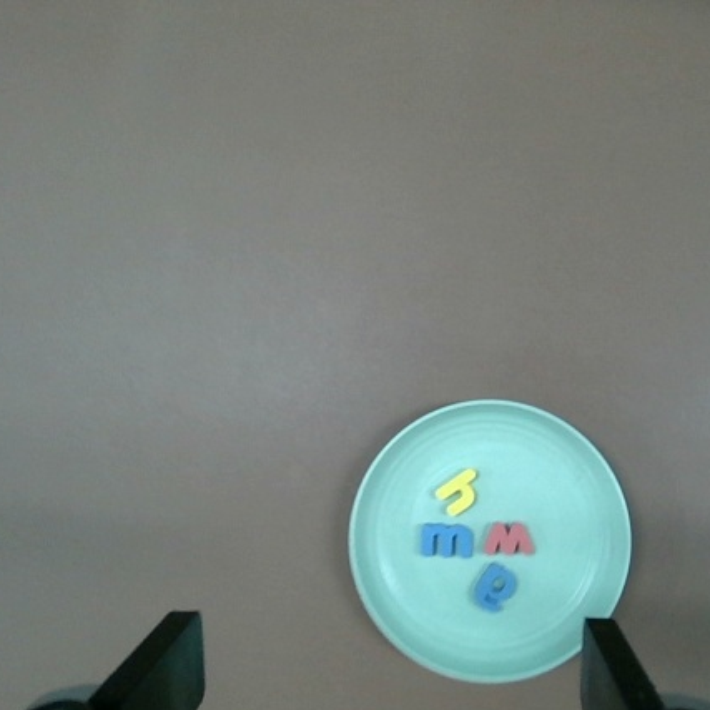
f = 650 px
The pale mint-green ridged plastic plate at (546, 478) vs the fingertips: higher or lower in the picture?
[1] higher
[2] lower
1
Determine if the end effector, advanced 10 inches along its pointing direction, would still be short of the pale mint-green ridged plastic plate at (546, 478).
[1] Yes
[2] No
1
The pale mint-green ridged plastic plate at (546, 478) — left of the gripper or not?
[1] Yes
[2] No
2
